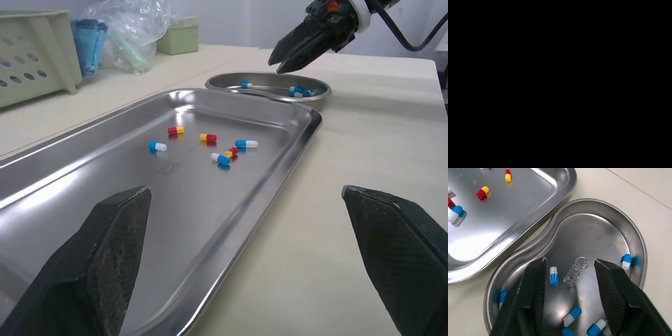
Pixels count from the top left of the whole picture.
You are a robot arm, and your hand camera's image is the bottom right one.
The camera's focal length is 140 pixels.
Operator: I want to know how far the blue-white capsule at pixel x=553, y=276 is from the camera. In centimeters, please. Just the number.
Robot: 14.3
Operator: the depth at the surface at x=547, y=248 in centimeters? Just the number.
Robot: 15.7
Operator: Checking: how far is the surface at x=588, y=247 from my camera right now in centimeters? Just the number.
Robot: 16.7
